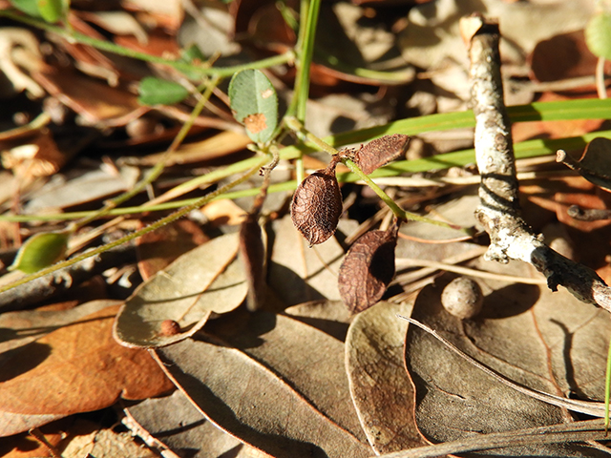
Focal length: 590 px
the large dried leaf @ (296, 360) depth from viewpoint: 11.4 centimetres
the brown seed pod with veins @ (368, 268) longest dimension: 1.8 centimetres
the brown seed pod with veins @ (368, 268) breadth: 0.9 centimetres
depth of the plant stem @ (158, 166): 14.6 centimetres
